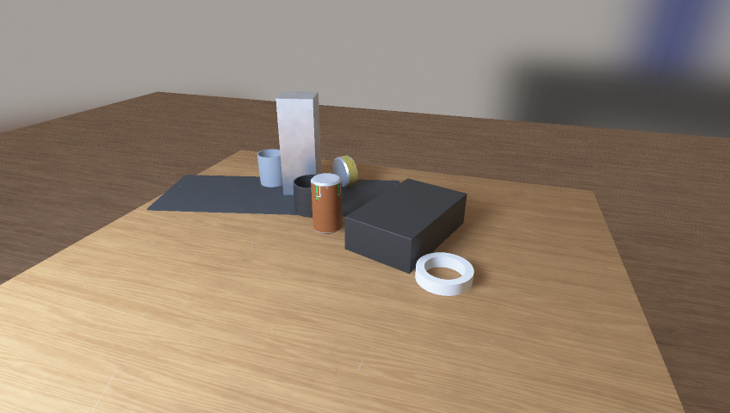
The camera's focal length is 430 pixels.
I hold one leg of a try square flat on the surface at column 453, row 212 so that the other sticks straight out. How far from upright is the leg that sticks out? 90 degrees.
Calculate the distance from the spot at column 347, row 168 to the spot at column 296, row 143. 15.0 centimeters.
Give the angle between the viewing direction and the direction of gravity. 64 degrees.
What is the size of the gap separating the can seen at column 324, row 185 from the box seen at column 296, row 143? 14.3 centimeters.
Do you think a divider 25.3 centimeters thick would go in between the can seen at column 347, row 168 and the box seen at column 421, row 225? No.
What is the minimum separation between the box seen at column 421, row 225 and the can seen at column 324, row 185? 5.6 centimeters.
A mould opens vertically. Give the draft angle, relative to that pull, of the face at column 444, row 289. 0 degrees.
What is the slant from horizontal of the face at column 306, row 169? 90 degrees.
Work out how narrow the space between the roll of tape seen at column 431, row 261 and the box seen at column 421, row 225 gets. 0.6 centimeters.
